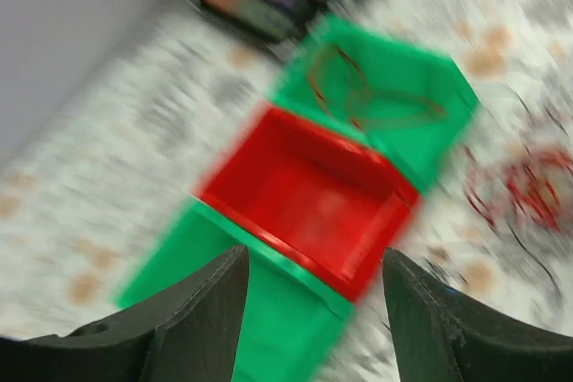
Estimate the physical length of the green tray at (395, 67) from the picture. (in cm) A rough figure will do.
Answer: Taking its longest dimension, the green tray at (395, 67) measures about 19 centimeters.
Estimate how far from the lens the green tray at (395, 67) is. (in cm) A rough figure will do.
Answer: From the viewpoint of this photo, the green tray at (395, 67) is 43 centimeters away.
